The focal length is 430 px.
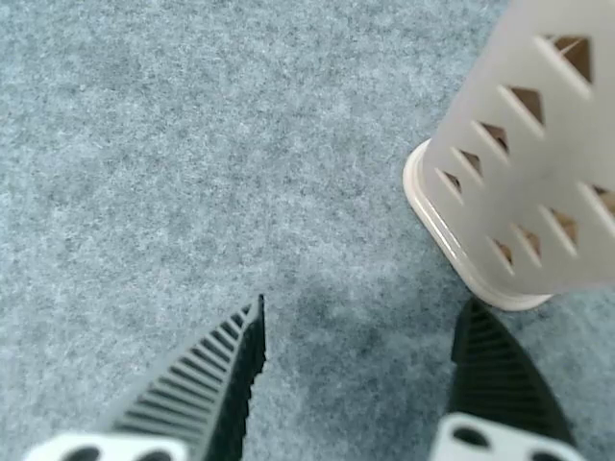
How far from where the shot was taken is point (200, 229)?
0.146 m

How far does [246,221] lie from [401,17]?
9.6 centimetres

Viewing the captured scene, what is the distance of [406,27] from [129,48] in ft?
0.338

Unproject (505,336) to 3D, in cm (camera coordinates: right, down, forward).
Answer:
(4.8, 2.5, 10.4)

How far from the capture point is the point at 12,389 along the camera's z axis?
135 mm

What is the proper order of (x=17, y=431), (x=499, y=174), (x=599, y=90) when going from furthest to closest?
(x=17, y=431) → (x=499, y=174) → (x=599, y=90)

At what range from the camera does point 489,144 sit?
3.85 inches

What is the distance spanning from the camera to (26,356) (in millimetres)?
137

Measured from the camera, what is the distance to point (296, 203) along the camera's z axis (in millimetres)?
148

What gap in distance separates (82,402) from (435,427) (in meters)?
0.109

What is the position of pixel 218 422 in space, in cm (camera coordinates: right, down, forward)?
(-1.6, 3.5, 8.0)

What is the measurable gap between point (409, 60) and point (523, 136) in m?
0.084

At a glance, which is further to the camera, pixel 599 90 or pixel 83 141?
pixel 83 141

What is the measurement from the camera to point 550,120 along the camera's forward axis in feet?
0.260

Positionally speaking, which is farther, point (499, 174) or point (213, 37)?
point (213, 37)

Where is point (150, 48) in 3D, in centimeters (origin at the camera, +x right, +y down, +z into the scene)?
(-5.7, -6.8, 16.1)

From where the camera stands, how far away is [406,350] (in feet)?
0.453

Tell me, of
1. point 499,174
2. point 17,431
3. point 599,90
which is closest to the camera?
point 599,90

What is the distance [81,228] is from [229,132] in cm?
6.0

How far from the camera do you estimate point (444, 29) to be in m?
0.163

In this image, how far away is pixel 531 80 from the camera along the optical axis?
0.078 meters

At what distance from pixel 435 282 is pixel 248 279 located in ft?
0.202

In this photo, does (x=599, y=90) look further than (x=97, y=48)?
No
